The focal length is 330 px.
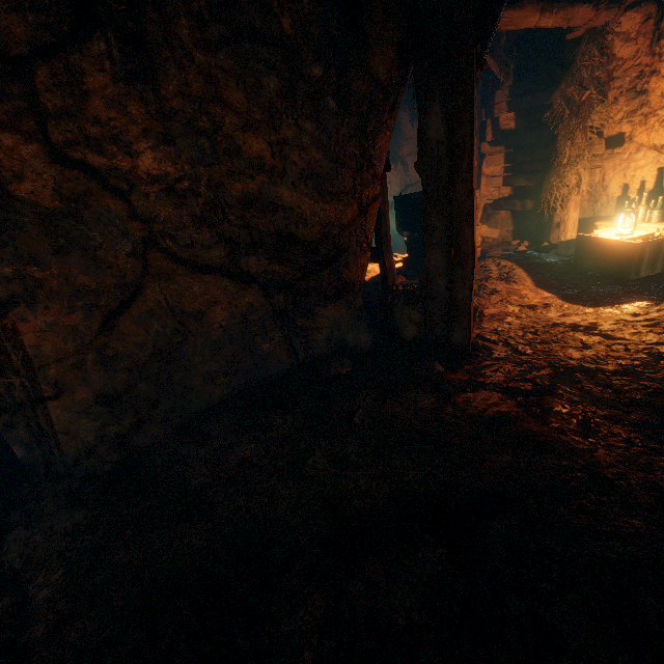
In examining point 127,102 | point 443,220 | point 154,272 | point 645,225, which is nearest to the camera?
point 127,102

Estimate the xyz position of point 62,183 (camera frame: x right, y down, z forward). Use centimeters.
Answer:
(-210, -116, 259)

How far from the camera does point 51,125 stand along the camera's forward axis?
241 centimetres

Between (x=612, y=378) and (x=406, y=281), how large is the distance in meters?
3.82

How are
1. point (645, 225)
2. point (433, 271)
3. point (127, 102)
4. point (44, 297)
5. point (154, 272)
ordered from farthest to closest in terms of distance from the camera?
point (645, 225) → point (433, 271) → point (154, 272) → point (44, 297) → point (127, 102)

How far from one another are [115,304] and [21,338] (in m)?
0.71

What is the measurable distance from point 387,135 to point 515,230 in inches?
244

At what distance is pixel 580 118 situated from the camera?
19.2 feet

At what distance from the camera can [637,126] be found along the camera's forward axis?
221 inches

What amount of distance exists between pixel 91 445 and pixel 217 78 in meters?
3.27

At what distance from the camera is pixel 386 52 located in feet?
9.94

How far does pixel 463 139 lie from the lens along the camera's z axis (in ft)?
10.0

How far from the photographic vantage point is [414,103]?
9.58 metres

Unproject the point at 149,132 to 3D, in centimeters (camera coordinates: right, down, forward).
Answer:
(-144, -158, 263)

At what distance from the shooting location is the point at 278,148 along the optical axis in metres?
3.01

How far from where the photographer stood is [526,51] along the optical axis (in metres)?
6.23

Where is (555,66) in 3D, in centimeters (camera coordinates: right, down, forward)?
(396, -470, 589)

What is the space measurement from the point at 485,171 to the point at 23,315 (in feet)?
31.0

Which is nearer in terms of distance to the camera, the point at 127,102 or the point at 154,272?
the point at 127,102

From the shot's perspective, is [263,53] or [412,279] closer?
[263,53]

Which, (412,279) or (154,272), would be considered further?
(412,279)

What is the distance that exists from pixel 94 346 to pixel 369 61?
3588 millimetres

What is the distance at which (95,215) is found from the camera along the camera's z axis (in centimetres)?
275
